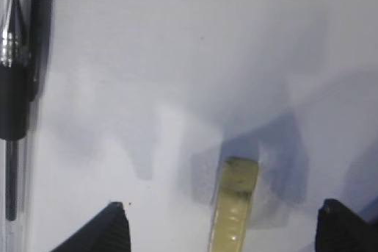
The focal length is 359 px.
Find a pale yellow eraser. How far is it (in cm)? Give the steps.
Pixel: (233, 211)
Opposite edges: (214, 208), (249, 215)
Apparent size = sqrt((249 - 214)^2 + (215 - 208)^2) = 36 px
Physical size: about 1.1 cm
Distance = focal length * physical size / apparent size = 359 * 1.1 / 36 = 11.0 cm
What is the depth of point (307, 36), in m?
0.111
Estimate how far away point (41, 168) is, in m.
0.156
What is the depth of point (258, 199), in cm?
13.8
